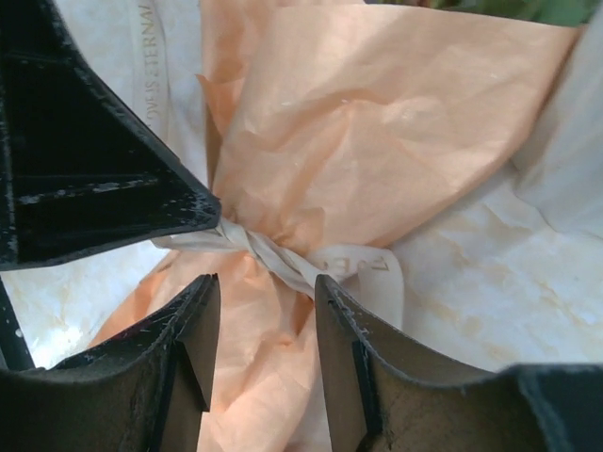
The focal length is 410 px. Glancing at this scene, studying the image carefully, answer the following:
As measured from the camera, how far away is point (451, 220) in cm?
23.4

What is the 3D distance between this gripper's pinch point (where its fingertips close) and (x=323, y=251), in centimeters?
4.4

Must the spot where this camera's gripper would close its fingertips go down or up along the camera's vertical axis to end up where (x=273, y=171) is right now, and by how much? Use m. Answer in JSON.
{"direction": "up", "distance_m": 0.047}

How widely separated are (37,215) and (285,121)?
0.106m

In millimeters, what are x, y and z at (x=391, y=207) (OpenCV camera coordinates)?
(38, -8, 178)

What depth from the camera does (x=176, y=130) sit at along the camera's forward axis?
0.286m

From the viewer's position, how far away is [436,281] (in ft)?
0.753

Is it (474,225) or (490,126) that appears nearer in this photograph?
(490,126)

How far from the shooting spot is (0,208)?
0.111 meters

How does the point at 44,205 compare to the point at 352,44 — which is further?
the point at 352,44

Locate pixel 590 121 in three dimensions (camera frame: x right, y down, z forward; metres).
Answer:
(0.097, -0.035, 0.142)

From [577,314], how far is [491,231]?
0.187ft

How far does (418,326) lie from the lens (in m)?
0.227

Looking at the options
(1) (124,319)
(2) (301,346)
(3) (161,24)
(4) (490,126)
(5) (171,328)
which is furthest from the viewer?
(3) (161,24)

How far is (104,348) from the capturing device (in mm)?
80

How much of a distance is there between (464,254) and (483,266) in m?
0.012

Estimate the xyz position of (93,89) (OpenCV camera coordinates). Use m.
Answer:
(-0.062, -0.041, 0.118)

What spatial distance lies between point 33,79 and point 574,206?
0.213 m

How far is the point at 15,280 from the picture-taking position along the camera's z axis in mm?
294

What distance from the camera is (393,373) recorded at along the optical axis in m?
0.067

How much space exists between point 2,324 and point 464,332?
12.88 inches

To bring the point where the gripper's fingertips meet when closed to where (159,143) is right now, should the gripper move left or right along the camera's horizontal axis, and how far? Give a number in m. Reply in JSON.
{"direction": "left", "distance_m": 0.037}

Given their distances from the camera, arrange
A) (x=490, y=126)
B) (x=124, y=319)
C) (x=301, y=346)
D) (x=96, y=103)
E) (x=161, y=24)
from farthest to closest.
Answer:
(x=161, y=24)
(x=124, y=319)
(x=301, y=346)
(x=490, y=126)
(x=96, y=103)

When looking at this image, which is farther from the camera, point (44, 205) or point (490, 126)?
point (490, 126)

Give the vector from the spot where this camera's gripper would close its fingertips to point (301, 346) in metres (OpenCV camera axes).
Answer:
(0.013, 0.036, 0.045)

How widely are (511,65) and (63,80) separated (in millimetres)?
157

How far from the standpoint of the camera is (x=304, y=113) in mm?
181
